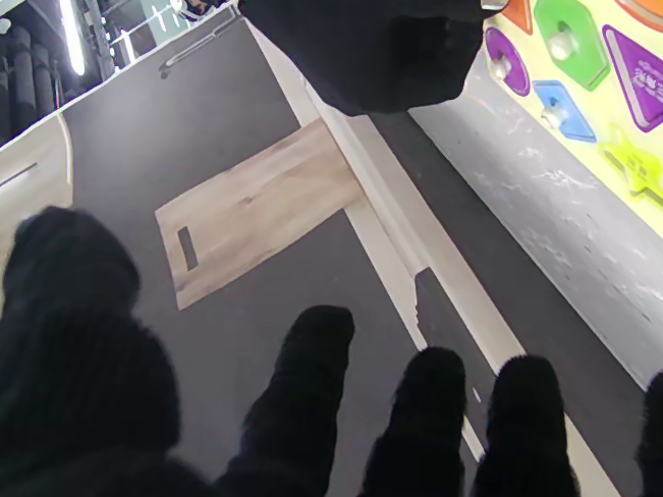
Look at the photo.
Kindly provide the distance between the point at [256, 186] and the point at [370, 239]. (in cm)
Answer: 22.7 cm
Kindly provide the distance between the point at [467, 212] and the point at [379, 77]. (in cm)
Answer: 39.8 cm
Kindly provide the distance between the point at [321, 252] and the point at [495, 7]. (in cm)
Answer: 47.4 cm
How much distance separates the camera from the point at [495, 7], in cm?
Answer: 29.5 cm
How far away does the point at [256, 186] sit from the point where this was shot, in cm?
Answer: 85.1 cm
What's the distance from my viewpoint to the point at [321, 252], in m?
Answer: 0.740 m
